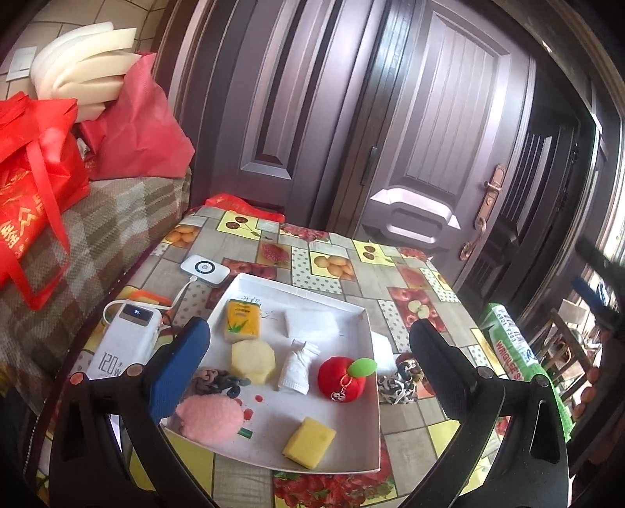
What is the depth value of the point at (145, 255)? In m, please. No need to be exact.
About 0.45 m.
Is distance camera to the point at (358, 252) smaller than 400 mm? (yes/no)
no
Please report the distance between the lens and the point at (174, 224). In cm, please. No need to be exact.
Its depth is about 63 cm.
